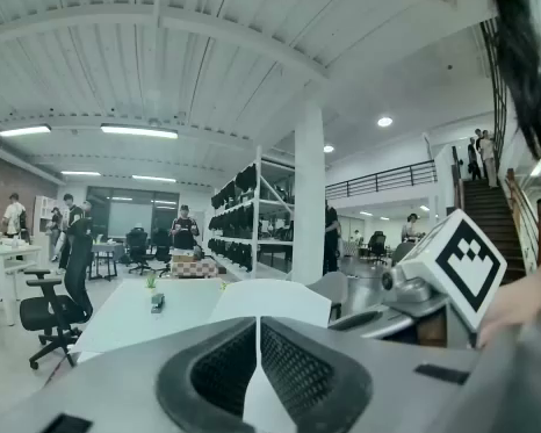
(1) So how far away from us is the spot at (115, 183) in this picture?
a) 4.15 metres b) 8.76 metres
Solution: a
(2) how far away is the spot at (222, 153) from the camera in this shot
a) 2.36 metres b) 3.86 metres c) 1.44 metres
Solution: b
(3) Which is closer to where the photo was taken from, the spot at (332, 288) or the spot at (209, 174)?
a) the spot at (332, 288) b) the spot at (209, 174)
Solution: a
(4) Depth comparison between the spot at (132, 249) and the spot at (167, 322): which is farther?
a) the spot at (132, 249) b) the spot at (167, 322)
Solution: a
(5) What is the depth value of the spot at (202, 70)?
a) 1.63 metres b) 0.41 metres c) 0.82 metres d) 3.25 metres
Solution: a
